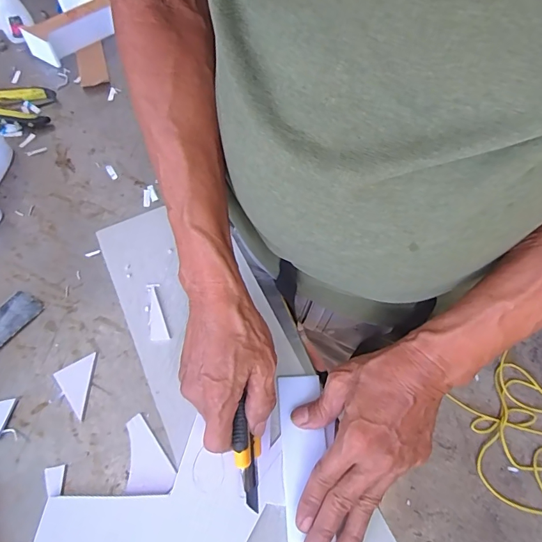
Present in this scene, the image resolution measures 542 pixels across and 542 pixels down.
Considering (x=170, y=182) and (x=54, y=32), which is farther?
(x=54, y=32)

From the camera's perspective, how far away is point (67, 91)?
0.60 m

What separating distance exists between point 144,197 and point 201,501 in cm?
33.5

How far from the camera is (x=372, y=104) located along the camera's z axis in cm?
23.2

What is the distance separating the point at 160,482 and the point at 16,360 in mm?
189

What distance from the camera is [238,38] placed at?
25.9 centimetres

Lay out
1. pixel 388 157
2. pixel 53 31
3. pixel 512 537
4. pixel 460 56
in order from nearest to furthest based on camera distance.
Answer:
pixel 460 56 → pixel 388 157 → pixel 53 31 → pixel 512 537

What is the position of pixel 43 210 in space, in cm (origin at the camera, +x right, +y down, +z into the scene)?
(-27.0, -7.1, 50.0)

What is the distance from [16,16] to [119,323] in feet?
1.69

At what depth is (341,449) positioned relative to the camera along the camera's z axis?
317 millimetres

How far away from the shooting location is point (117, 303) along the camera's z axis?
0.44 m

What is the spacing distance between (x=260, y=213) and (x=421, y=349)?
160 millimetres

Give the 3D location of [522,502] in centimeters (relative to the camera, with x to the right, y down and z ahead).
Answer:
(60.5, 55.6, 101.6)

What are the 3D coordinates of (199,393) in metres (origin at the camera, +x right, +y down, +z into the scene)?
(-0.056, 0.095, 0.328)

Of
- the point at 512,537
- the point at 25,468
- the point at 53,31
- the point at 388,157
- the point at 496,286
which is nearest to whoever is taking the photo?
the point at 388,157

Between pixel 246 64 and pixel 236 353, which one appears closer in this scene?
pixel 246 64

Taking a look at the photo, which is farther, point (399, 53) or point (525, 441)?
point (525, 441)

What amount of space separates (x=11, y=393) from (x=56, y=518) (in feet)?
0.41

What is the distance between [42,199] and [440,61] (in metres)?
0.47

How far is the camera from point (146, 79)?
31.9cm

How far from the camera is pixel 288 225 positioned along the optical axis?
292 millimetres

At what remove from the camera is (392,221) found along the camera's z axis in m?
0.26

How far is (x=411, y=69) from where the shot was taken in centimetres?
19.9
